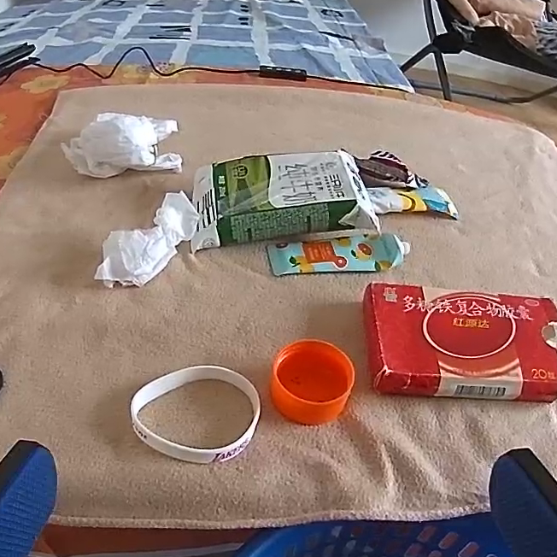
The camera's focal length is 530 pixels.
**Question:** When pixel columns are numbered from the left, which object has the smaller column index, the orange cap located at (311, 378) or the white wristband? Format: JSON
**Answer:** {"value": "the white wristband"}

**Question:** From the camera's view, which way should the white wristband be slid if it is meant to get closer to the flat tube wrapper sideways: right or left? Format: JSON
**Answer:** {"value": "right"}

